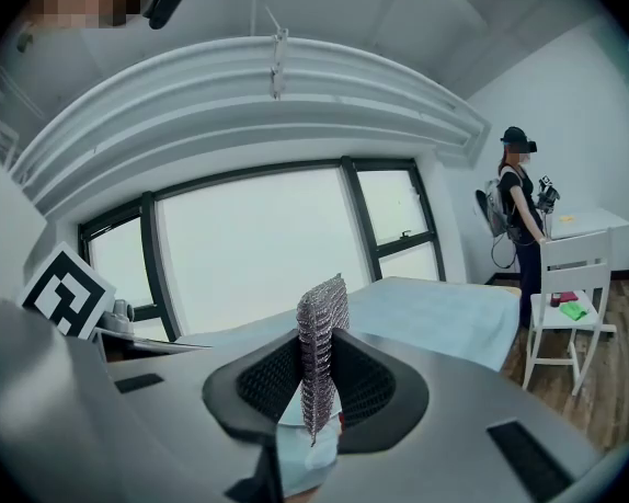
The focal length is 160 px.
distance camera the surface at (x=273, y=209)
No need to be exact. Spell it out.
One thousand two hundred fifty millimetres
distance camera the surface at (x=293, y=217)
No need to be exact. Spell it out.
One thousand two hundred eighty-two millimetres
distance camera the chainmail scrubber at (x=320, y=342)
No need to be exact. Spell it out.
Eighty-three millimetres
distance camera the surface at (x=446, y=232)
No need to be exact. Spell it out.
One thousand four hundred thirteen millimetres
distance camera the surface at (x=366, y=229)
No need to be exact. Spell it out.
One thousand three hundred sixteen millimetres
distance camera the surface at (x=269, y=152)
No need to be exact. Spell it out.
One thousand forty-six millimetres
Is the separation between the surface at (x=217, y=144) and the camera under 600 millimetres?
No
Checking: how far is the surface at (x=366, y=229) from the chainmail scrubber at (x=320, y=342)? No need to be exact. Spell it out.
One thousand three hundred twenty-four millimetres
